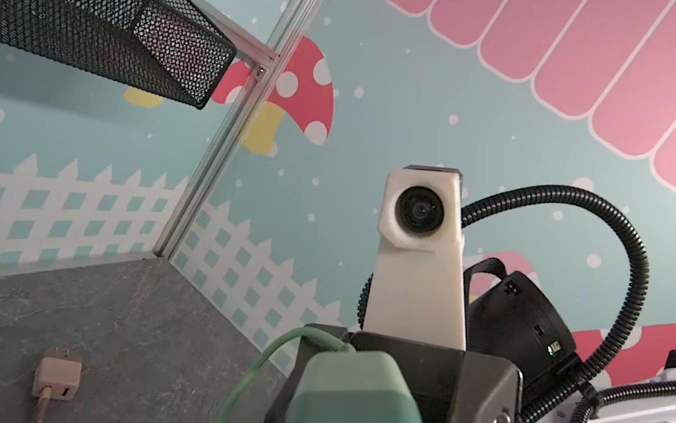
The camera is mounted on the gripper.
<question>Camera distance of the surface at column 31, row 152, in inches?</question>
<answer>23.3 inches</answer>
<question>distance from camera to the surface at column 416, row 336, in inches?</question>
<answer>7.2 inches</answer>
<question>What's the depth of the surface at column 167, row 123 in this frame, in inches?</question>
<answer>30.0 inches</answer>
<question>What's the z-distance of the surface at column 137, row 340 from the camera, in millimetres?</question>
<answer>647 millimetres</answer>
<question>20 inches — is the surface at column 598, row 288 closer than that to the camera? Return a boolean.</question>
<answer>false</answer>
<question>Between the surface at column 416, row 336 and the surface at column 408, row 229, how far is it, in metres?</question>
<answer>0.044 metres</answer>
